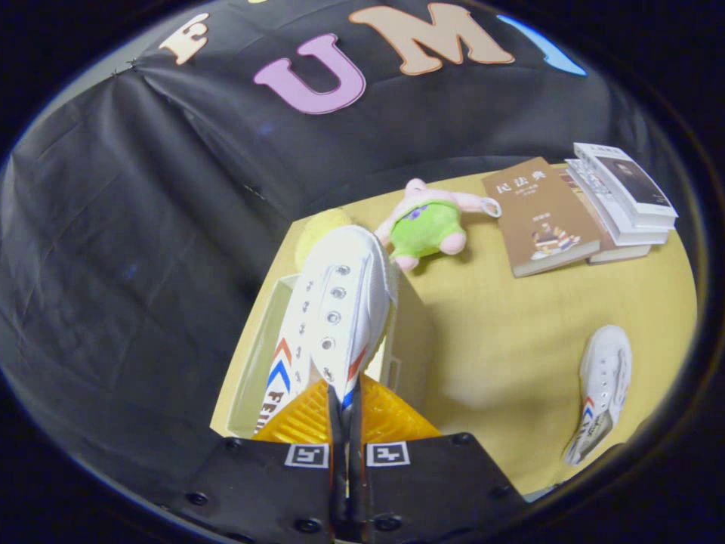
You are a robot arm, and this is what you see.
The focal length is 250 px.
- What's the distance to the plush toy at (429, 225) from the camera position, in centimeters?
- Maybe 38.8 cm.
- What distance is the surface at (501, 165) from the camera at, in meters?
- Depth: 0.598 m.
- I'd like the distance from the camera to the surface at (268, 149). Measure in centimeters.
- Estimated at 70.9 cm.
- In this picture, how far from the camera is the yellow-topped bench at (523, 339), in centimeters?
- 29.3 cm, roughly.
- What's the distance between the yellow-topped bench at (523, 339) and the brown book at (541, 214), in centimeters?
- 23.8 cm or so.
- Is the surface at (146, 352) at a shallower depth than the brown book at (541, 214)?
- No
